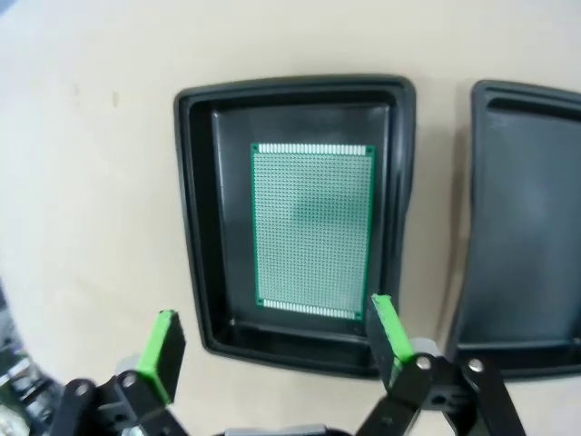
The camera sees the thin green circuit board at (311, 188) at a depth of 8 in.
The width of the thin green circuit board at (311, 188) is 3 in.
